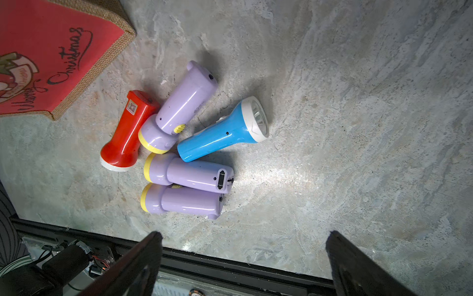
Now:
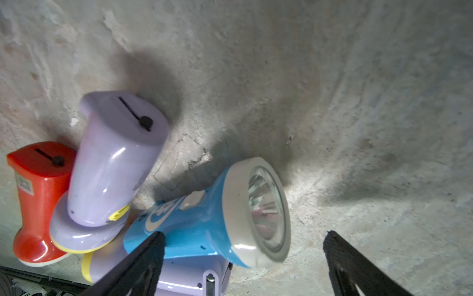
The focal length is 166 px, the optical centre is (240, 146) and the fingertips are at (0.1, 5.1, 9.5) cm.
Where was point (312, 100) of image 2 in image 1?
[282, 76]
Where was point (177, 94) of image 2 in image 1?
[224, 70]
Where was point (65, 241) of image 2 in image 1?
[150, 137]
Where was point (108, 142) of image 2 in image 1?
[197, 79]
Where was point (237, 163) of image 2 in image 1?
[247, 98]
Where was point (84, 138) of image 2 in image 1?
[184, 78]
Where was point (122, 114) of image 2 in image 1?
[203, 70]
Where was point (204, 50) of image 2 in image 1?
[240, 52]
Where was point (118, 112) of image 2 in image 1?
[202, 69]
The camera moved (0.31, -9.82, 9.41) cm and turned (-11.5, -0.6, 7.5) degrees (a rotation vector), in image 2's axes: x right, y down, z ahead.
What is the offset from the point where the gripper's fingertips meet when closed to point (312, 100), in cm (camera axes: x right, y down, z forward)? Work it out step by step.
Same point in image 1: (282, 76)
Lens distortion: small, but non-square pixels can throw off triangulation
Depth by eye ≈ 8.1 cm
Right of the camera = (x - centre x) · depth / focal length = (312 - 240) · 8.1 / 166 = 3.5 cm
Down from the camera = (y - centre y) · depth / focal length = (100 - 146) · 8.1 / 166 = -2.2 cm
Offset = (right, down, depth) - fingertips = (3.5, -2.2, 8.1) - (0.1, 5.1, 9.5) = (3.4, -7.3, -1.4) cm
Between the fingers? no
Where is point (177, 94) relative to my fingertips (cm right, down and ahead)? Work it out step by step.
Same point in image 1: (224, 70)
Lens distortion: small, but non-square pixels can throw off triangulation
Depth by eye ≈ 9.4 cm
Right of the camera ≈ -3.6 cm
Down from the camera ≈ -2.7 cm
Offset = (right, down, depth) - fingertips = (-3.6, -2.7, 9.4) - (0.1, 5.1, 9.5) = (-3.7, -7.8, -0.1) cm
Between the fingers? no
